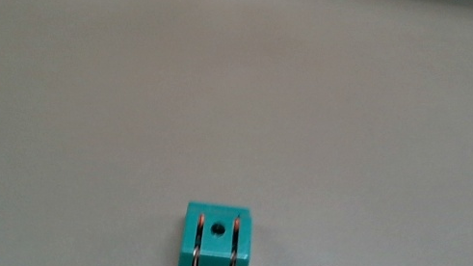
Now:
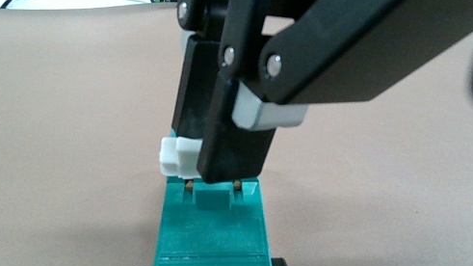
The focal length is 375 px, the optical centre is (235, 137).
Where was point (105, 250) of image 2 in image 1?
out of view
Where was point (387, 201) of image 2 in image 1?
out of view
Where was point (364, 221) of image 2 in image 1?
out of view
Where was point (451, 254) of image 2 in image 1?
out of view
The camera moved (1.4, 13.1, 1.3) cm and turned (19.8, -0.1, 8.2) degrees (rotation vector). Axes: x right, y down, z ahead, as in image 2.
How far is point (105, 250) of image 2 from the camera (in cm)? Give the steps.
In image 1: out of view, so can't triangulate
Depth by eye ≈ 17.2 cm
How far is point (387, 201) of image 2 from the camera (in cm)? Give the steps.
In image 1: out of view, so can't triangulate
Depth by eye ≈ 20.5 cm
